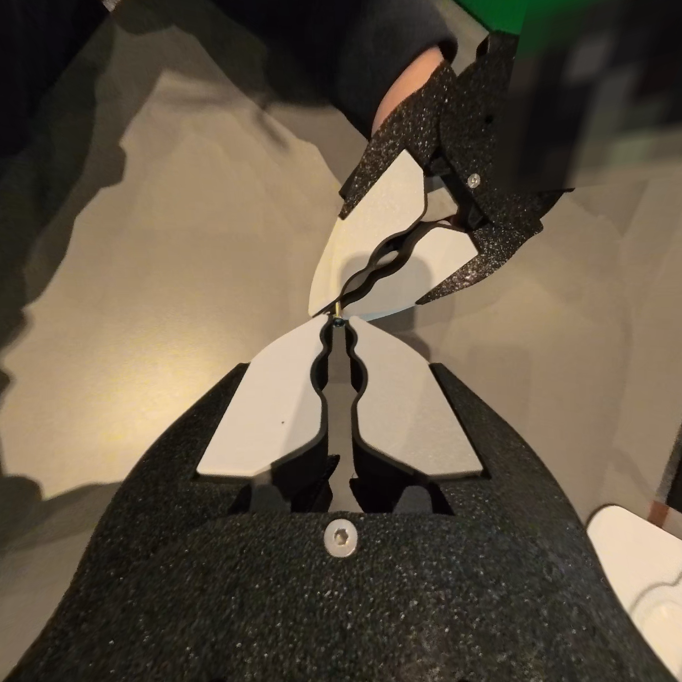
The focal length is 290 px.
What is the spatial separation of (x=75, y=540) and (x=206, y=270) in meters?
0.187

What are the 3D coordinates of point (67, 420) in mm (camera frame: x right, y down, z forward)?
(-170, 49, 178)

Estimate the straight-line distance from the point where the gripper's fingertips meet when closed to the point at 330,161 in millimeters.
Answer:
148

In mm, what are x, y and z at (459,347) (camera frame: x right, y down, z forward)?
(98, 6, 236)

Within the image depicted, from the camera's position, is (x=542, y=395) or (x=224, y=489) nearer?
(x=224, y=489)

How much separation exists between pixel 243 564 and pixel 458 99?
16.6cm

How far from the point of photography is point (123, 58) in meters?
0.190

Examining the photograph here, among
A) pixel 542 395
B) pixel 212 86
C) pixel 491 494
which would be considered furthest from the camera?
pixel 542 395

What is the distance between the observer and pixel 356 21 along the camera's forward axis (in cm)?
16.9

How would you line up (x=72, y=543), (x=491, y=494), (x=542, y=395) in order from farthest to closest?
1. (x=542, y=395)
2. (x=72, y=543)
3. (x=491, y=494)

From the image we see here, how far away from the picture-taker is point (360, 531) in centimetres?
4.9

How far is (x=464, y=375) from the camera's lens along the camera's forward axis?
0.237 metres

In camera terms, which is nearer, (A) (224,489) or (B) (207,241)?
(A) (224,489)

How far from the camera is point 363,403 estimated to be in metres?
0.080

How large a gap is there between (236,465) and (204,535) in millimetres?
16

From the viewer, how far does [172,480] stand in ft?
0.200

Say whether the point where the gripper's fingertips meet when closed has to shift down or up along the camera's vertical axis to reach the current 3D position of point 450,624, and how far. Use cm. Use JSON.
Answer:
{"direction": "down", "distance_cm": 4.9}

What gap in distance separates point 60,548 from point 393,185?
28.2 centimetres

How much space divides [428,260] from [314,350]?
0.085 meters

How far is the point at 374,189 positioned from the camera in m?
0.134

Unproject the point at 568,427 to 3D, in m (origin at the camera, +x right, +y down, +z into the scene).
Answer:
(0.204, 0.077, 0.256)

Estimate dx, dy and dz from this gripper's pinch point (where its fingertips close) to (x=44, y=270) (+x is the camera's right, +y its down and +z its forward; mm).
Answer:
(-184, -34, 35)

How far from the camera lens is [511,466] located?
0.209 feet

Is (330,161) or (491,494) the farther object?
(330,161)

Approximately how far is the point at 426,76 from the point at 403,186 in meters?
0.087

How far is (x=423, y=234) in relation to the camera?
0.469 ft

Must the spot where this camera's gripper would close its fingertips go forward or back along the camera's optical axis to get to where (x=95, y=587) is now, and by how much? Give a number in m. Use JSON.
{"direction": "back", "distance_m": 0.097}
